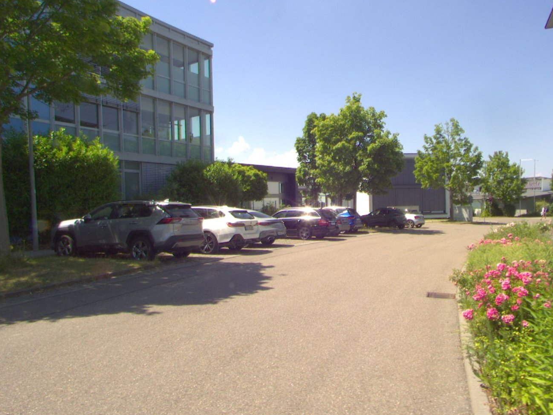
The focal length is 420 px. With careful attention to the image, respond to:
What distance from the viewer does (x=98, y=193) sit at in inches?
655

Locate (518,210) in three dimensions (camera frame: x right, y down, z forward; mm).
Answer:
(39359, 506, 64886)

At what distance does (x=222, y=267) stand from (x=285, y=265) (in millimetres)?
1760

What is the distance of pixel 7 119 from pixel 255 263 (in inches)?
261

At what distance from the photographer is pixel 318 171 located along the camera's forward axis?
1075 inches

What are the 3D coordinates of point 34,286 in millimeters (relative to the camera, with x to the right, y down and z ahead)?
(-4199, 1322, 7762)

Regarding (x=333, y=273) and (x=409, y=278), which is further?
(x=333, y=273)

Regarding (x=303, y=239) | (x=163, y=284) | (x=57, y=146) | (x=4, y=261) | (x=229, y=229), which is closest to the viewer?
(x=163, y=284)

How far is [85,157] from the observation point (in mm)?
16083

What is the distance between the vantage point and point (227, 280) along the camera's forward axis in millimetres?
9141

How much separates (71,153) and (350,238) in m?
13.1

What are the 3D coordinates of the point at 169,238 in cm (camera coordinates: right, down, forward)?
(-276, 78, 1128)

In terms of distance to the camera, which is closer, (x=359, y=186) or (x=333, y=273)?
(x=333, y=273)

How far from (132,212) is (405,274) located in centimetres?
761

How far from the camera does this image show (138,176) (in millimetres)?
23846

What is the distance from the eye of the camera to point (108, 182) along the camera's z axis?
1677 cm

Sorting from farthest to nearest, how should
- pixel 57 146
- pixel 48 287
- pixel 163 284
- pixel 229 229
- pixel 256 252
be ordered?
pixel 57 146, pixel 256 252, pixel 229 229, pixel 163 284, pixel 48 287

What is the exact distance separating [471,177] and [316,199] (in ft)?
59.4

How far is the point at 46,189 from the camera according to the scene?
14893 millimetres

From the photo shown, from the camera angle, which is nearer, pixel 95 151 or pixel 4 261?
pixel 4 261

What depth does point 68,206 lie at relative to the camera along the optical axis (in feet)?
51.2

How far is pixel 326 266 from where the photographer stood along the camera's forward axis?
11.5m

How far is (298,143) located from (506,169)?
43.2 meters
